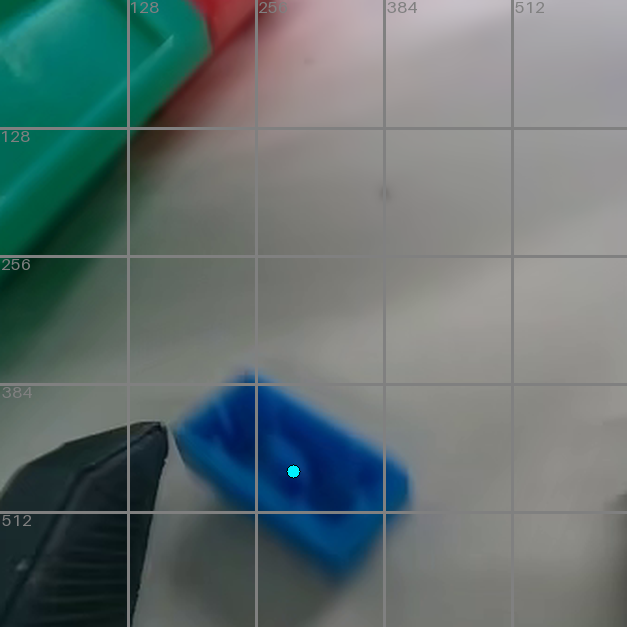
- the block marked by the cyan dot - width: 1.7cm
